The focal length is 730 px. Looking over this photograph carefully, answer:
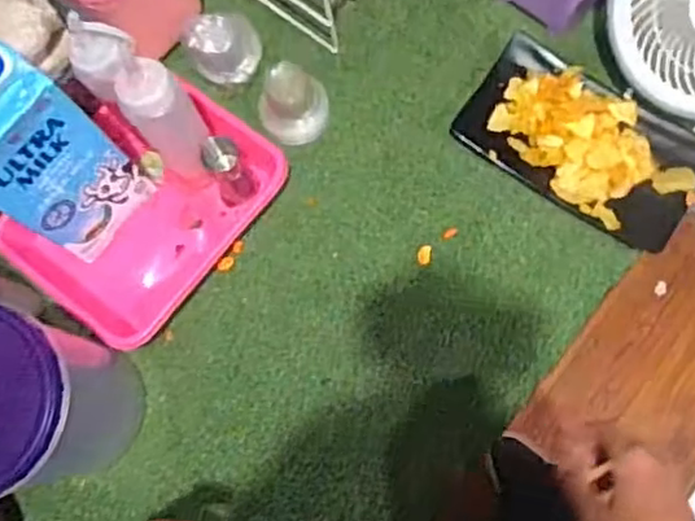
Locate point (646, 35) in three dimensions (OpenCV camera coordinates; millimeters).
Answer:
(259, -194, 620)

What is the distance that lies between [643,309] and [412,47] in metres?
0.888

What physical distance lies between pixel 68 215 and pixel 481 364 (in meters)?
0.367

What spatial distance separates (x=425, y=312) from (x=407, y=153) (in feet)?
0.506

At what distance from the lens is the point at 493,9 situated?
70.8 centimetres

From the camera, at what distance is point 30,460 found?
1.568ft

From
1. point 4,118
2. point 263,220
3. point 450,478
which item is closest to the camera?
point 4,118

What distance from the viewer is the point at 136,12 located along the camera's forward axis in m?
0.657

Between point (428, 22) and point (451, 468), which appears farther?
point (428, 22)

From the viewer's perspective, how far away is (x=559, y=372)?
1364 mm

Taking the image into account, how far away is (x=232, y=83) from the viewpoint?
715 mm

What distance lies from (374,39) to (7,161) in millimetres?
361

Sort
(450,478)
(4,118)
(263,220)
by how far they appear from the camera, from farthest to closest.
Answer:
(263,220)
(450,478)
(4,118)

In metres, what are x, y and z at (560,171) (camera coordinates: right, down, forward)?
(0.193, -0.080, 0.649)

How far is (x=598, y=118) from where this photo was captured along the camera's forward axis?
65.0 centimetres

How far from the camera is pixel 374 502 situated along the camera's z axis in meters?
0.611

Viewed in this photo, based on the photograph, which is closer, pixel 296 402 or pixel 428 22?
pixel 296 402

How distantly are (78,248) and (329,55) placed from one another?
11.69 inches

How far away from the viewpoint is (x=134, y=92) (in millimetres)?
549

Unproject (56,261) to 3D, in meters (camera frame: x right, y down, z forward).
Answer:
(-0.263, 0.001, 0.683)

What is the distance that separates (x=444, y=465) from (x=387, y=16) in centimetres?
43.6

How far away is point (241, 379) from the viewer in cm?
64.6
